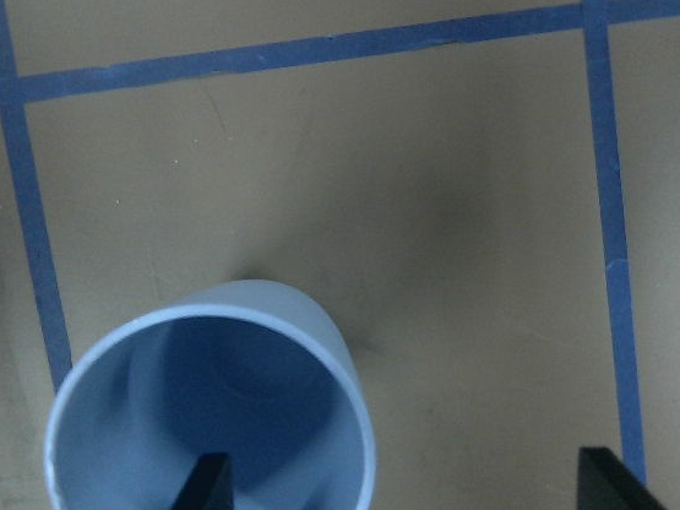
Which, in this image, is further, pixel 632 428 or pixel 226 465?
pixel 632 428

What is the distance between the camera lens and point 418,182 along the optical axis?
0.230m

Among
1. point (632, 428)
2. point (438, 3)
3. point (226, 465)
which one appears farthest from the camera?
point (632, 428)

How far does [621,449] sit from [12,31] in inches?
11.94

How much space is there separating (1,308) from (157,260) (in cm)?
6.7

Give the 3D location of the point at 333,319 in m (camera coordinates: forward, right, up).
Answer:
(0.237, -0.003, -0.027)

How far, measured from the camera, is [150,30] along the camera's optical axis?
22.4cm

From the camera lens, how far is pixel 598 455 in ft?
0.443

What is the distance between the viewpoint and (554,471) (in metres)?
0.245

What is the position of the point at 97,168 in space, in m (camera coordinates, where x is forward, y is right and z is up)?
(0.230, -0.096, 0.034)

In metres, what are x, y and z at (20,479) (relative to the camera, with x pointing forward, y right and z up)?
(0.246, -0.136, -0.096)

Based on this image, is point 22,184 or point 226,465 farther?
point 22,184

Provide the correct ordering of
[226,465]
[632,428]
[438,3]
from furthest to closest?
[632,428]
[438,3]
[226,465]

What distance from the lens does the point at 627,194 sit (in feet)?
0.758

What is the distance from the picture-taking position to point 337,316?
0.237 meters

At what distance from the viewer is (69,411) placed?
0.456 ft

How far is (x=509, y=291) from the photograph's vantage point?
236 mm

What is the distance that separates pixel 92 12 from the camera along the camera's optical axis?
0.733ft

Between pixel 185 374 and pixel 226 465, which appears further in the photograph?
pixel 185 374

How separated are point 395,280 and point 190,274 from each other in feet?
0.275

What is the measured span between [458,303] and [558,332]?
0.146ft

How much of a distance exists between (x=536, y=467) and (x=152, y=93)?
0.732ft

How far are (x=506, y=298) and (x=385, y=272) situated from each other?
5.2 centimetres
